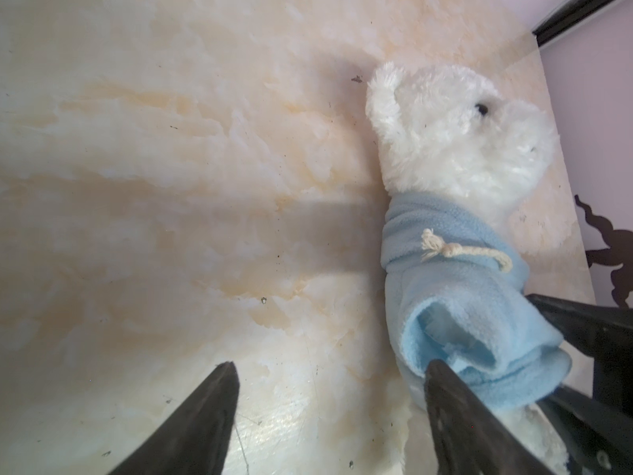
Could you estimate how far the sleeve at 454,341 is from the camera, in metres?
Roughly 0.139 metres.

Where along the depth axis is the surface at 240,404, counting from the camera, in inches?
Roughly 6.3 inches.

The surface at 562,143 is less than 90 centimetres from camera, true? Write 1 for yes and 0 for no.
1

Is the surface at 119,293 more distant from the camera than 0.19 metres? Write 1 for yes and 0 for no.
0

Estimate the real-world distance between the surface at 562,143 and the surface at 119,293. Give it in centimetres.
Roughly 85.1 centimetres.

